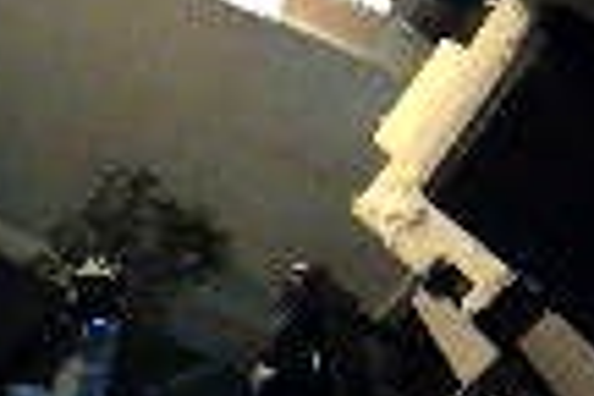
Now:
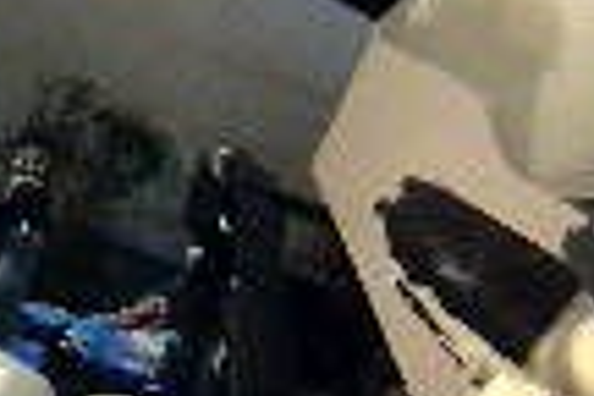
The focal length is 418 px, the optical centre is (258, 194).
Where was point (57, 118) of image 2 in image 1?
[117, 205]
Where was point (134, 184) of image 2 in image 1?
[192, 279]
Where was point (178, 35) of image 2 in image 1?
[247, 132]
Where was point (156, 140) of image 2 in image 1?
[219, 237]
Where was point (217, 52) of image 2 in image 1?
[285, 151]
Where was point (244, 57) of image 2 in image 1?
[313, 157]
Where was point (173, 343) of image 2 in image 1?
out of view
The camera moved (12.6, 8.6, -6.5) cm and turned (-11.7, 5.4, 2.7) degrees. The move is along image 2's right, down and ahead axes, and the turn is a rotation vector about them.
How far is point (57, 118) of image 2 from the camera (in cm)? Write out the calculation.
Same point in image 1: (117, 205)
Lens distortion: too large to triangulate
Estimated depth ≈ 207.9 cm
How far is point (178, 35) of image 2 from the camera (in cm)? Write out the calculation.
Same point in image 1: (247, 132)
Lens distortion: too large to triangulate
Estimated depth ≈ 191.3 cm
